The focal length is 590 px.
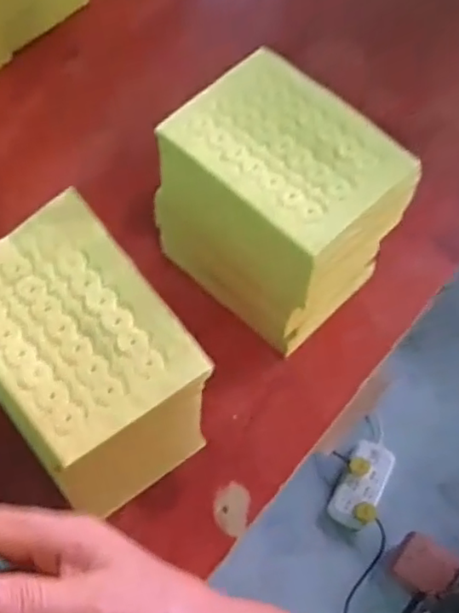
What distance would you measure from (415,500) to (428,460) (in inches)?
4.28

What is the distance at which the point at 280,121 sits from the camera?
496 mm

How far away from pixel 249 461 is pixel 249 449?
11mm

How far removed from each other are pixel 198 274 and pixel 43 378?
23.1 centimetres

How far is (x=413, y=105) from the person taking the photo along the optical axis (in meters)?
0.73

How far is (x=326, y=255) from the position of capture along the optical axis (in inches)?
17.56

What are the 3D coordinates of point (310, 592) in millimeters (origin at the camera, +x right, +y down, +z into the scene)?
(185, 637, 1240)

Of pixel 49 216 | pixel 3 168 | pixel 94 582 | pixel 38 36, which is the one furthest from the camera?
pixel 38 36

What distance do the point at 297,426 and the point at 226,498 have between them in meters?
0.09

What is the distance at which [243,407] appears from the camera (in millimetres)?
518

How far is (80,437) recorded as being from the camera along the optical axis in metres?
0.34

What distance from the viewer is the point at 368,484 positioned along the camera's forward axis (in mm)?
1352

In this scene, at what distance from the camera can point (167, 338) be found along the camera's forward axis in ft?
1.25

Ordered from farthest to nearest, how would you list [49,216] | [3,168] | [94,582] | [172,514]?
[3,168], [172,514], [49,216], [94,582]

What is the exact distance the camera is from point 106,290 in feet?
1.29

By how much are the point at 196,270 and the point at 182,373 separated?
0.20 m

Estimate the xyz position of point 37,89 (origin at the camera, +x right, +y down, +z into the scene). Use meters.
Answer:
(-0.202, -0.216, 0.656)

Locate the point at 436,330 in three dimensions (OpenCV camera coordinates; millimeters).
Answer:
(489, 74, 1512)

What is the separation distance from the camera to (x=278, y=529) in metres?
1.27

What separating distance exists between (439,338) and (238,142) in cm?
116.2

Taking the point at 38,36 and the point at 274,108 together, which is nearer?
the point at 274,108

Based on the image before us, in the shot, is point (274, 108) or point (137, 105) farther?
point (137, 105)

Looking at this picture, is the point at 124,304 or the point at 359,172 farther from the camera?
the point at 359,172
